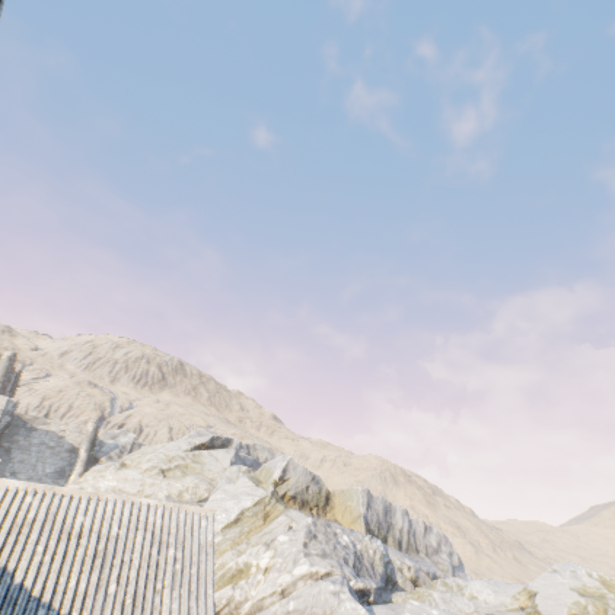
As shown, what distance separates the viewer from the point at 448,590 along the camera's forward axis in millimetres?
23510

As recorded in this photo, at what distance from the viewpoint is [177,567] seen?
10.3 metres

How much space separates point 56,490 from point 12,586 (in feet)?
7.98

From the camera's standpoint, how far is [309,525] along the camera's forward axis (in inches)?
976

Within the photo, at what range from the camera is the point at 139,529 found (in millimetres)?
10823

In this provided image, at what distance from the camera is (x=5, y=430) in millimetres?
38765

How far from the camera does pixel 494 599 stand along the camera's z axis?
66.0ft

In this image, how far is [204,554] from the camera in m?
10.8

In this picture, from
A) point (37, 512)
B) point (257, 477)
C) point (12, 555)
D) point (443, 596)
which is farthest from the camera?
point (257, 477)

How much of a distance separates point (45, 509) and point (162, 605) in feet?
11.2

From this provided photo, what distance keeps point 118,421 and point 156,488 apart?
42.2 meters

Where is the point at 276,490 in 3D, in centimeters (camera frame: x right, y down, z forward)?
(-219, 1350, 3273)

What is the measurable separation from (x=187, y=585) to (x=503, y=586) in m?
20.1

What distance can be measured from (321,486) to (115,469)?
18.0m

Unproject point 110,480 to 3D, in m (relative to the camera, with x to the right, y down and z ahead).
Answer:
(-16.51, 14.90, 39.37)

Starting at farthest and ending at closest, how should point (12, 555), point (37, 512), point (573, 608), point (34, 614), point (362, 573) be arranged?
point (362, 573)
point (573, 608)
point (37, 512)
point (12, 555)
point (34, 614)

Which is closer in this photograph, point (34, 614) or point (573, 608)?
point (34, 614)

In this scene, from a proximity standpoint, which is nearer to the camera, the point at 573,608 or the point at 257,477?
the point at 573,608

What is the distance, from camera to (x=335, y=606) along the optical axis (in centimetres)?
1764

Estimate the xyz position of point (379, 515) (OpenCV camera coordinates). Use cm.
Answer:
(558, 1602, 3342)

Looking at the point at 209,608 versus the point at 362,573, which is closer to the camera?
the point at 209,608

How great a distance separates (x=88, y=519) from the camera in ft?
34.8

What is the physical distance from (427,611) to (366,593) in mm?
7522
